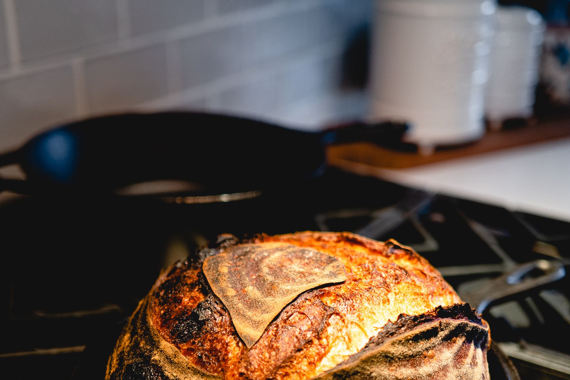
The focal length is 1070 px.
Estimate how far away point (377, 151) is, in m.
1.248
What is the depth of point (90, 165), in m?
0.940
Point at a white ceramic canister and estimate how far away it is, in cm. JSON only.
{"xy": [432, 47], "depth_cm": 120.6}
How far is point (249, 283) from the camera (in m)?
0.710
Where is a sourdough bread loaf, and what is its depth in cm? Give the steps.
Location: (305, 370)
Endpoints: (110, 359), (488, 379)
Size in the image = sqrt((488 - 110)^2 + (379 - 359)^2) = 379 px
True size ≈ 24.3 cm
Depth = focal length * true size / size in the image = 1070 * 24.3 / 379 = 68.6 cm
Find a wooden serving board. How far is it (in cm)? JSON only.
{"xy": [485, 143], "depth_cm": 127.9}
